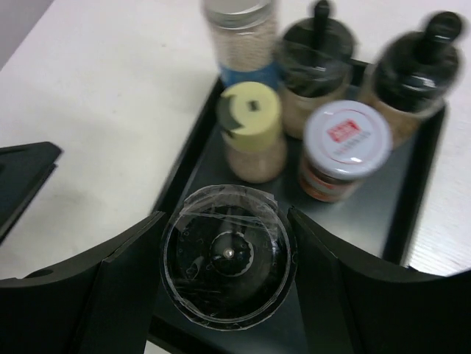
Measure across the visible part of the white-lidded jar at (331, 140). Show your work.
Physical span: about 6.1 cm
Edge pixels: (310, 117), (365, 177)
Span in the image = sqrt((365 - 310)^2 + (177 - 117)^2) = 81 px
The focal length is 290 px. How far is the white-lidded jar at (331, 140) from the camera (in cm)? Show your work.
Distance from the camera = focal length * physical span / span in the image = 290 * 6.1 / 81 = 21.8 cm
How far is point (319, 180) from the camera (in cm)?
24.0
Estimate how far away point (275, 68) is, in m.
0.247
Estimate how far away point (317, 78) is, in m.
0.220
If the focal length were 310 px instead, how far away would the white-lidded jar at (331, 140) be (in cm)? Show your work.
Distance from the camera = focal length * physical span / span in the image = 310 * 6.1 / 81 = 23.3 cm
